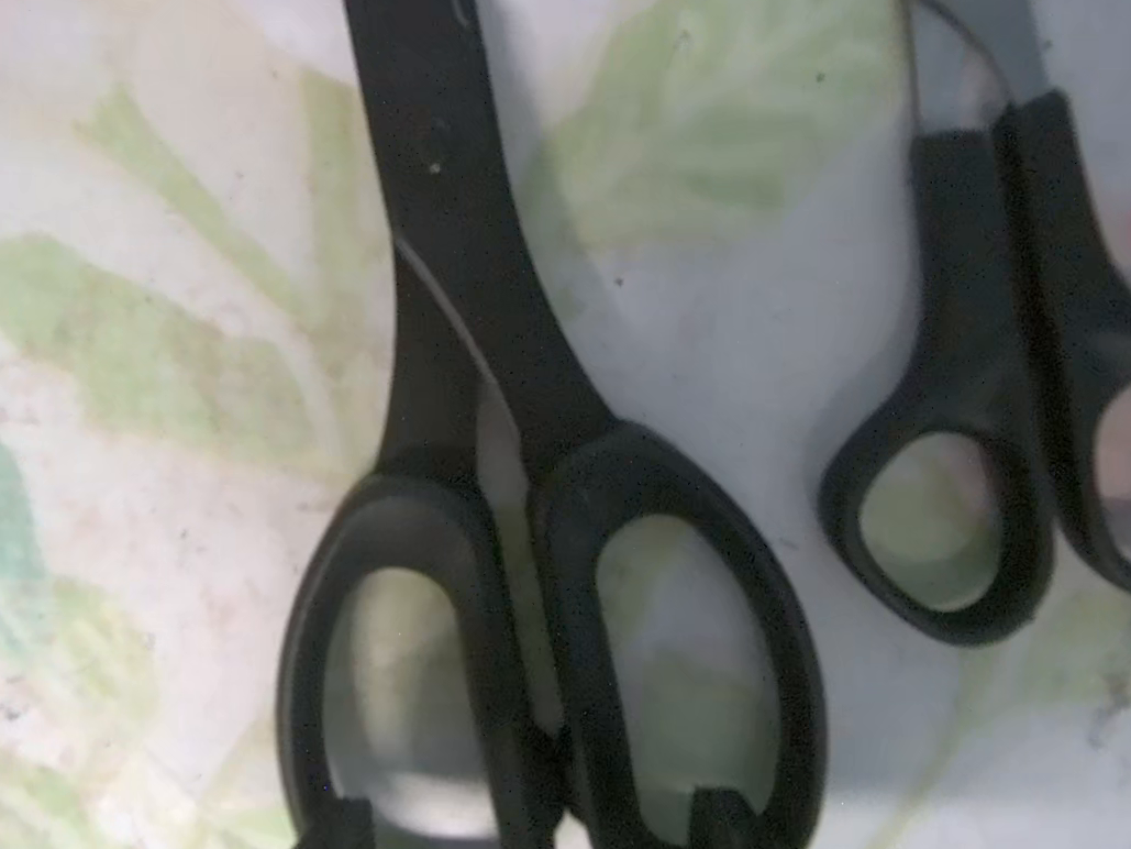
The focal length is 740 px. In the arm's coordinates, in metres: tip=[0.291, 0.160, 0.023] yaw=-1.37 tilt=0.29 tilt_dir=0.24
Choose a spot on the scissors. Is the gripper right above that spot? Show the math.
Scissors: at (607, 475)
Spot straight below the gripper: (511, 818)
Offset right in the picture ≈ 0.011 m
Offset up in the picture ≈ 0.041 m
Picture right, in the arm's axes = (cos(yaw), sin(yaw)) = (cos(-1.37), sin(-1.37)) = (0.199, -0.980)
Picture up, in the arm's axes = (-sin(yaw), cos(yaw)) = (0.980, 0.199)
Move = offset right * picture right + offset up * picture up = 0.011 * (0.199, -0.980) + 0.041 * (0.980, 0.199) = (0.042, -0.003) m
New position = tip + move = (0.291, 0.160) + (0.042, -0.003) = (0.333, 0.157) m
Length of the move = sqrt(0.042^2 + (-0.003)^2) = 0.042 m
Lined up (within 0.02 m)? 0.042 >= 0.02, so no
